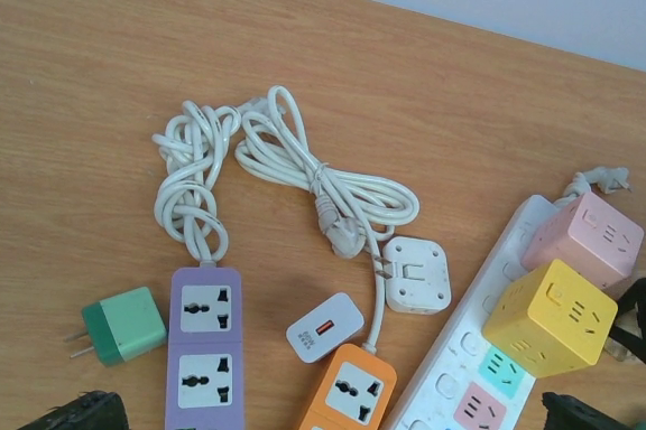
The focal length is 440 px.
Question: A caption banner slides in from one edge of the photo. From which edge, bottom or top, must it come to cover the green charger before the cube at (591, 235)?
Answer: Bottom.

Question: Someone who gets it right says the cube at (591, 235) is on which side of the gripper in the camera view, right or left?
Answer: Right.

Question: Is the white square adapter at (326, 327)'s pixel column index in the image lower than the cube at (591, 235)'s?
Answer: Yes.

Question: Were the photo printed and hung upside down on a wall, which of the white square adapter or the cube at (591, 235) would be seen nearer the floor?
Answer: The cube.

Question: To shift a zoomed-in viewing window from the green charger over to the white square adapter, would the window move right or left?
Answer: Right.

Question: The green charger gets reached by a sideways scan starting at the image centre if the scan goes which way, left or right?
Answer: Left.

